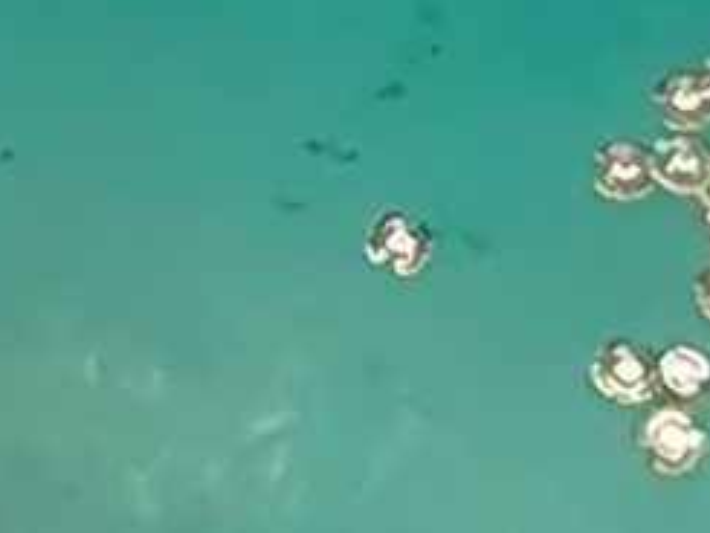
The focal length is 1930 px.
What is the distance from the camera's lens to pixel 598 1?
34.0cm

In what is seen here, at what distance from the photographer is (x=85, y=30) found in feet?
1.088

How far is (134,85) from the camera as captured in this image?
33.1 centimetres

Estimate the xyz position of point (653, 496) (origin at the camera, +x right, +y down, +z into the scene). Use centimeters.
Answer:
(4.9, 3.8, 32.4)

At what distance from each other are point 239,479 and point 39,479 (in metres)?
0.033

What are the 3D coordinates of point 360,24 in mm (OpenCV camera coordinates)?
(1, -42, 336)

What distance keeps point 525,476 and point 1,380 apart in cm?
8.9

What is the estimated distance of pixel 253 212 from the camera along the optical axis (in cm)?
32.8

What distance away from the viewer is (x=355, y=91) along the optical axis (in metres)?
0.333

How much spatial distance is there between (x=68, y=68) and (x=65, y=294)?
0.131ft

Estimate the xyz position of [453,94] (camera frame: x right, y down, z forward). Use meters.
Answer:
(0.017, -0.030, 0.334)

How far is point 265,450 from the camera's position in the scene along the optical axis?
1.050 ft

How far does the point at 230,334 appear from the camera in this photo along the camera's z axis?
0.323 metres

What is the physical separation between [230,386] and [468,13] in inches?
3.06

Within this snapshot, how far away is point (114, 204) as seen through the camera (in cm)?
32.5

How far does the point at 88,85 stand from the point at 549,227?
83mm

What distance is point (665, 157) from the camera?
33.3 centimetres
